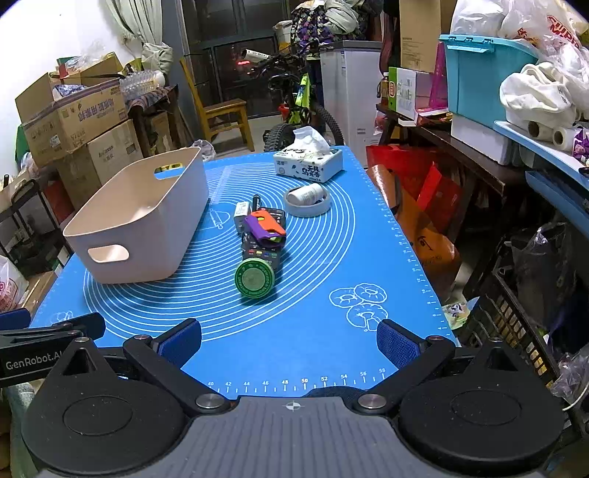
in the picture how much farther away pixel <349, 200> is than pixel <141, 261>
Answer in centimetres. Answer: 15.2 centimeters
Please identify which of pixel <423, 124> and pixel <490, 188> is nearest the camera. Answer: pixel <490, 188>
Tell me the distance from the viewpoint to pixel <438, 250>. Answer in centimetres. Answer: 75.8 centimeters
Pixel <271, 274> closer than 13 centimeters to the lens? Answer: no
